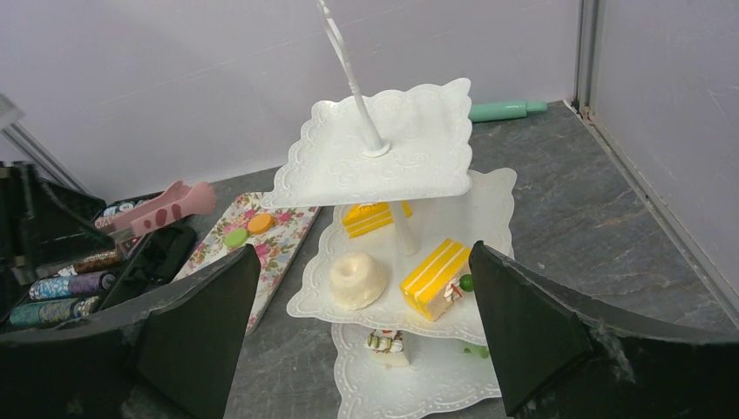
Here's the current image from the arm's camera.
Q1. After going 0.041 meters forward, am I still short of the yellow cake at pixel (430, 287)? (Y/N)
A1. Y.

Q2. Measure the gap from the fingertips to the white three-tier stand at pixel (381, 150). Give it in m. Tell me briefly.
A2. It measures 0.158 meters.

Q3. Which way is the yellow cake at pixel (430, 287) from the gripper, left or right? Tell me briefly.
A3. The answer is right.

